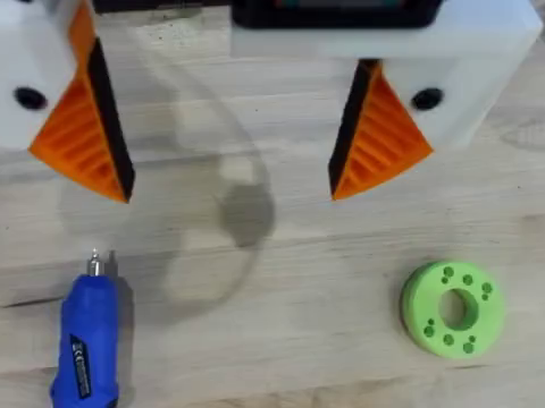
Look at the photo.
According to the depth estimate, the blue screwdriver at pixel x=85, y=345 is 12.5 in from the camera.
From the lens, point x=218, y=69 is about 16.3 in away.
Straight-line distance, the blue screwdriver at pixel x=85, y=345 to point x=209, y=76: 10.7 in.
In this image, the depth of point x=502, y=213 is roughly 17.0 in.
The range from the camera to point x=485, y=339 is 15.3 in.
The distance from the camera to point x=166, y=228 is 15.1 in.
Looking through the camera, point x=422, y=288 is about 15.3 in away.
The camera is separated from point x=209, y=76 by 16.2 in.
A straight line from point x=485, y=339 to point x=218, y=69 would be 14.0 in long.
